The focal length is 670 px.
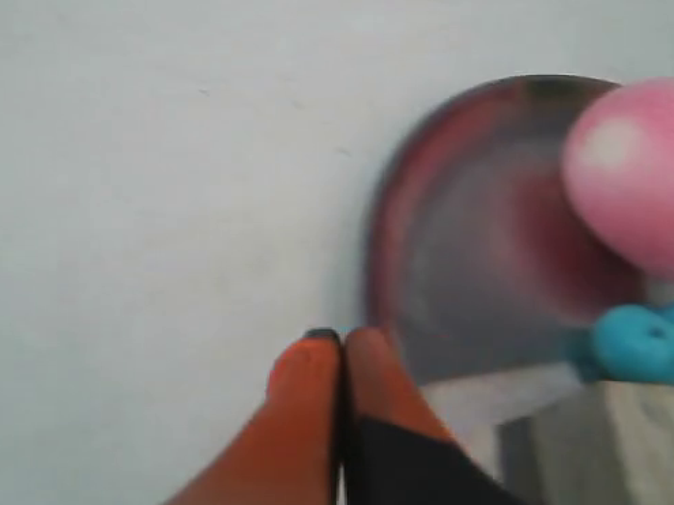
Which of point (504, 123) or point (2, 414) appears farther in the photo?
point (504, 123)

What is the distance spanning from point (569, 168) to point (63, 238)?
0.673 feet

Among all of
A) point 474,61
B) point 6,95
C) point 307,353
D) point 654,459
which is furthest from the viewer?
point 474,61

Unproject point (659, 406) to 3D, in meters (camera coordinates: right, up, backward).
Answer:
(0.099, -0.047, -0.212)

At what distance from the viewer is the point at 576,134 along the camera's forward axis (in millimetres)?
287

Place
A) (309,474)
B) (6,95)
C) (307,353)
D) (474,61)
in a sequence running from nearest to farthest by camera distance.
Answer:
(309,474) < (307,353) < (6,95) < (474,61)

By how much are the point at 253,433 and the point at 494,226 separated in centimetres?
22.2

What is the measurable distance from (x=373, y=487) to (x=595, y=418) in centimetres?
16.3

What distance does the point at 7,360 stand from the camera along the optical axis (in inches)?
8.59

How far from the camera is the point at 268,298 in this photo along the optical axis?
25.0cm

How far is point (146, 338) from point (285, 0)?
17.8 cm

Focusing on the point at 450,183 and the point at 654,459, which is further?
the point at 450,183

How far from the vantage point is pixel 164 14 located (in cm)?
29.3

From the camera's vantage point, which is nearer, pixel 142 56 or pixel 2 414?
pixel 2 414

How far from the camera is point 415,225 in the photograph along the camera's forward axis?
0.276 meters

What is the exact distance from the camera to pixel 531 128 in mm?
319

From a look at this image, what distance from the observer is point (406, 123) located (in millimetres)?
306

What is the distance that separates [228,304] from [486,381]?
10.1 centimetres

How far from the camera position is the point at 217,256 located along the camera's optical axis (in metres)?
0.252

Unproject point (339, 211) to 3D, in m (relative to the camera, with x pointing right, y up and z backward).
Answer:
(0.001, 0.017, -0.275)

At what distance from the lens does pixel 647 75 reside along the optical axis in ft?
1.208

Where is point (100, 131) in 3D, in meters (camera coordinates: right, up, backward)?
(-0.092, 0.047, -0.260)

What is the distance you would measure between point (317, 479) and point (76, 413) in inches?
6.56
